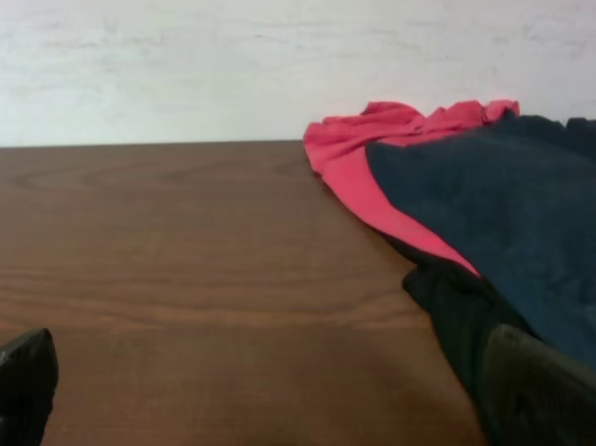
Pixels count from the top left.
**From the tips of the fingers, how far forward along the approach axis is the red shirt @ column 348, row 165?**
40.1 cm.

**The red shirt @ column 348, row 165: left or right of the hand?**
Right.

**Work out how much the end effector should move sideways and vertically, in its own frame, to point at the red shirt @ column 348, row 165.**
Right: 9.2 cm / down: 9.7 cm.

